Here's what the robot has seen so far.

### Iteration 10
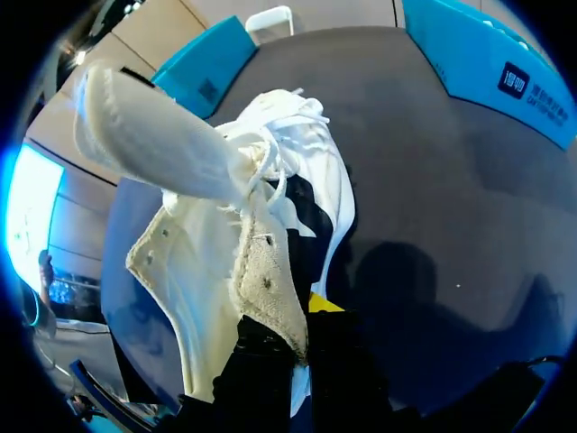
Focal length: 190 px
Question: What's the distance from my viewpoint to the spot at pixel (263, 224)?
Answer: 8.1 cm

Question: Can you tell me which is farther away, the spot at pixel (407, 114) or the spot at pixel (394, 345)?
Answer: the spot at pixel (407, 114)

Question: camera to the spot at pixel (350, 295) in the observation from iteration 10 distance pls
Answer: 15.1 cm

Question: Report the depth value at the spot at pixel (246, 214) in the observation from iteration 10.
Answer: 8.1 cm


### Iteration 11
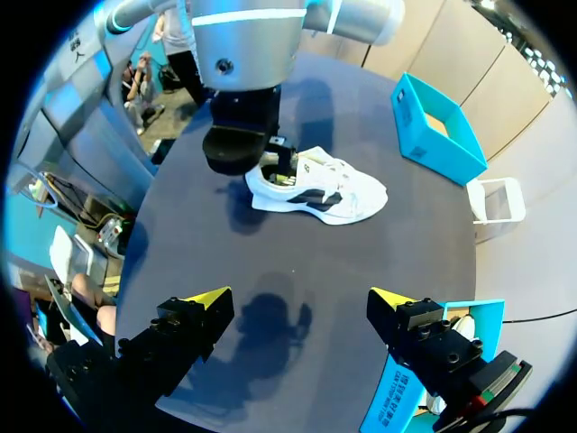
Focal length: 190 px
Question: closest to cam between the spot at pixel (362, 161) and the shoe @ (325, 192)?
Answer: the shoe @ (325, 192)

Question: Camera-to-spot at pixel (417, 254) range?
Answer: 39.3 cm

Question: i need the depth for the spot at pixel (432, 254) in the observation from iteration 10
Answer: 13.6 cm

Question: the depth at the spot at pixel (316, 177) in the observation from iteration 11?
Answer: 31.6 cm

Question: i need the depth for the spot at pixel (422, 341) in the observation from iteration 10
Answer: 11.7 cm

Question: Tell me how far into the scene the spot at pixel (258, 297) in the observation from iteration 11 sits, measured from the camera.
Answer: 32.8 cm

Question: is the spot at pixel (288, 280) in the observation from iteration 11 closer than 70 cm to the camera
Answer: yes

